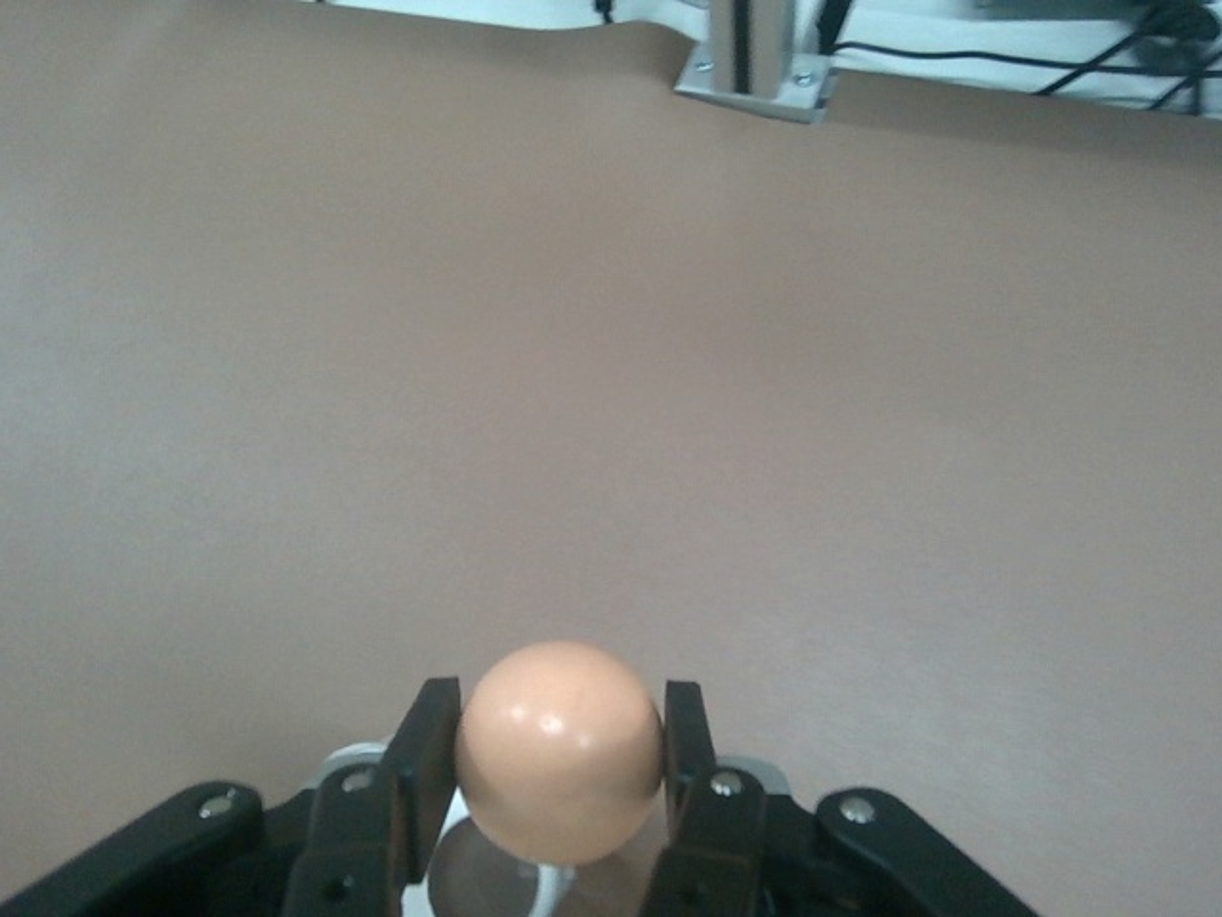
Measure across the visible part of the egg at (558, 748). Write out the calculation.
True size ~ 4.2 cm
Edges: (558, 642), (558, 864)
Size in pixels = 864 - 642 = 222 px
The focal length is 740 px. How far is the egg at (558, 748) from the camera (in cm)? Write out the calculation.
Depth = focal length * true size / size in pixels = 740 * 4.2 / 222 = 14.0 cm
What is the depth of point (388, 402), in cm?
37.9
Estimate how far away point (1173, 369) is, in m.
0.321
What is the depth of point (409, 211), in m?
0.432
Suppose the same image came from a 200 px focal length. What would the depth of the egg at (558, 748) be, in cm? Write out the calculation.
Depth = focal length * true size / size in pixels = 200 * 4.2 / 222 = 3.8 cm
